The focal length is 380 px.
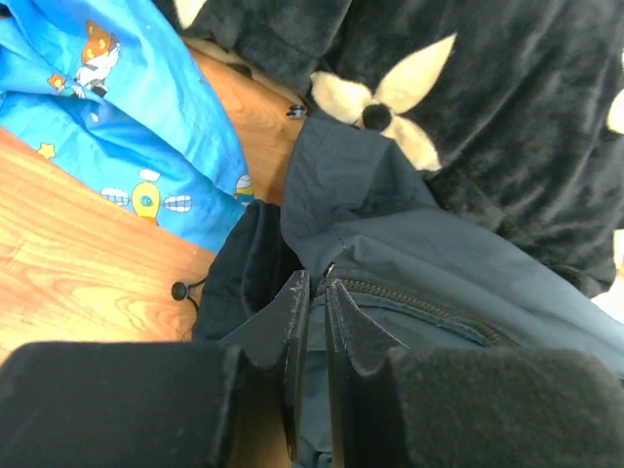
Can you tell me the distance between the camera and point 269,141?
1.241 ft

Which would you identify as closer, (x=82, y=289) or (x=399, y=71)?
(x=82, y=289)

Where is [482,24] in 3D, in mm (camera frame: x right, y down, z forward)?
(128, -166, 294)

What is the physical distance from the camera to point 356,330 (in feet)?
0.299

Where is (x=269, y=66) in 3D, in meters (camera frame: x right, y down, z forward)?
(-0.043, -0.151, 0.336)

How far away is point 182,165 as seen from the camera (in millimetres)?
290

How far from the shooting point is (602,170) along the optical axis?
34.5cm

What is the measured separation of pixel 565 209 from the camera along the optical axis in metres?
0.362

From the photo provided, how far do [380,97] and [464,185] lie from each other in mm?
121

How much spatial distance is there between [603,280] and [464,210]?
165 mm

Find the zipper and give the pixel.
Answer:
(418, 302)

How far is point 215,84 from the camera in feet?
1.198

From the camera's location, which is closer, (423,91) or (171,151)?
(171,151)

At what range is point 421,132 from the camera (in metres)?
0.356

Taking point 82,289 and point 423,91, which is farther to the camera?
point 423,91

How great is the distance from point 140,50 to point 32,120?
0.116 metres

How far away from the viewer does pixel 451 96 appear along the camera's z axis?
0.327m

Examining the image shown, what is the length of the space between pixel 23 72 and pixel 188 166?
128 mm
